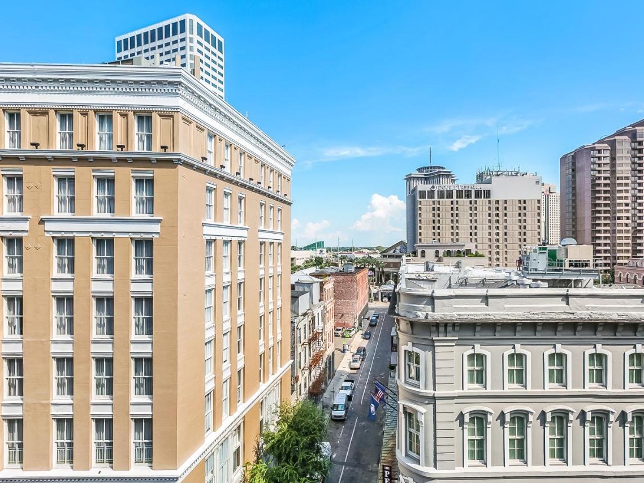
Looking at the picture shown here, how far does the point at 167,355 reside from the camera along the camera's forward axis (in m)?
18.9

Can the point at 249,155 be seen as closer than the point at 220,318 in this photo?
No

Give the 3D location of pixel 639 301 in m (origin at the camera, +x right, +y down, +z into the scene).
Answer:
(15.04, 2.82, 18.18)

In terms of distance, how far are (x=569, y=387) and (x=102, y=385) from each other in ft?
72.0

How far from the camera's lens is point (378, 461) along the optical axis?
1277 inches

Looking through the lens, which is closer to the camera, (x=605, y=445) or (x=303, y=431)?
(x=605, y=445)

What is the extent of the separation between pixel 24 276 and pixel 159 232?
637 cm

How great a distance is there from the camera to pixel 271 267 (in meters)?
32.5

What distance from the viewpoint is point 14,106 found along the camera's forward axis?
18.8 metres

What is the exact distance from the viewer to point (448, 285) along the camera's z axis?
2459 cm

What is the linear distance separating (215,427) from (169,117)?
55.0ft

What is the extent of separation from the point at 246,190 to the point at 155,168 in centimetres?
897

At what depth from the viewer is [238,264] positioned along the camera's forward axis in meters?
26.4

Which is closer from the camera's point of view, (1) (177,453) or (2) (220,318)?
(1) (177,453)

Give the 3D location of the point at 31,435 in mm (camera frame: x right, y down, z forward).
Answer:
(-13274, 8865, 18702)

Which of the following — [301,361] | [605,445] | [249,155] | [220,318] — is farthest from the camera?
[301,361]

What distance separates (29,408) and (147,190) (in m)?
11.3

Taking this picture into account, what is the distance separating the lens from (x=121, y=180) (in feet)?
62.3

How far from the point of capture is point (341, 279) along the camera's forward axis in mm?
75032

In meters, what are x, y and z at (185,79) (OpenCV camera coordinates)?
(-6.45, -7.69, 19.10)

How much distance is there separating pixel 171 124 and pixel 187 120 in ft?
3.19

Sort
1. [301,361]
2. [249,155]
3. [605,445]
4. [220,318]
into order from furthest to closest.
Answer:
[301,361] > [249,155] > [220,318] > [605,445]

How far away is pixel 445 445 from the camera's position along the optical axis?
59.0ft
